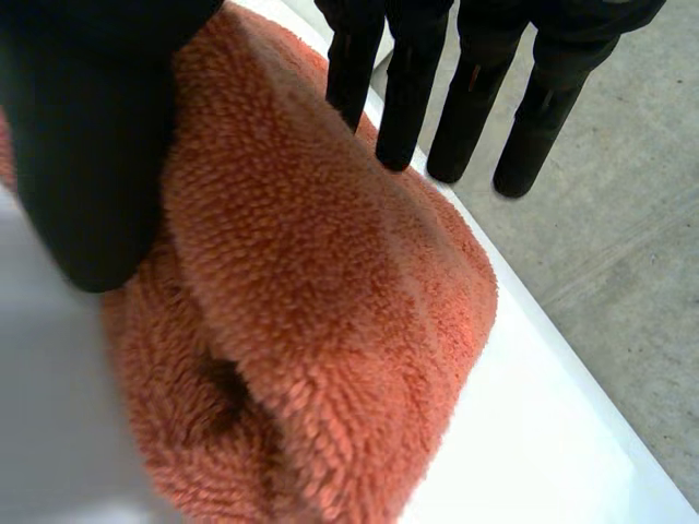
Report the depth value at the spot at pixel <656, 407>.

0.518 m.

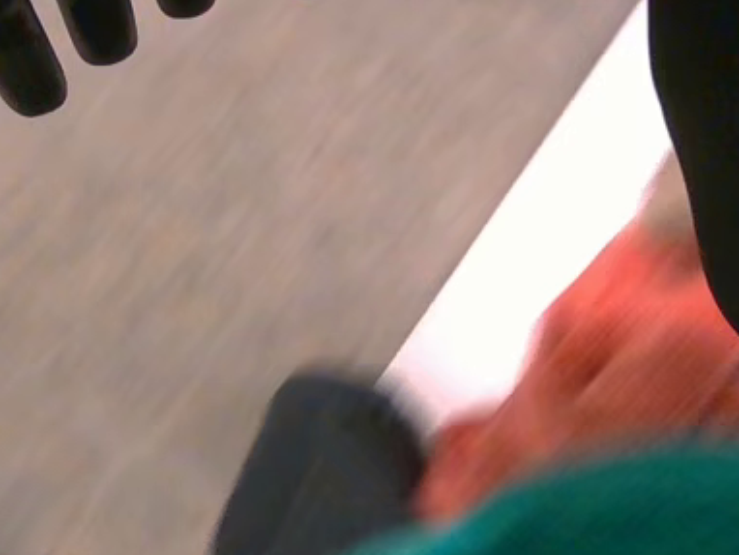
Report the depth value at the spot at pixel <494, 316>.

0.487 m.

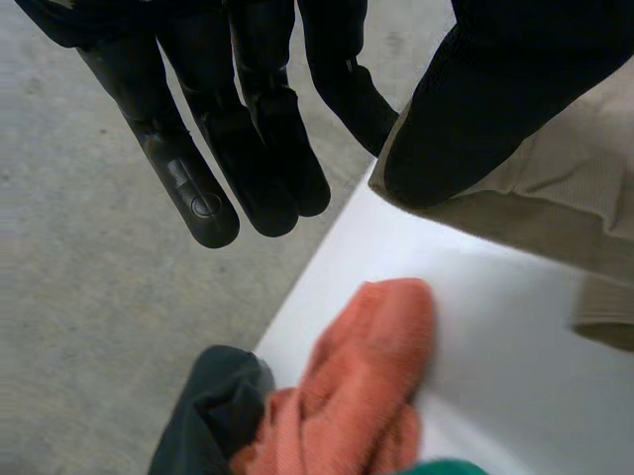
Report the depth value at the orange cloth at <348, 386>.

0.220 m.

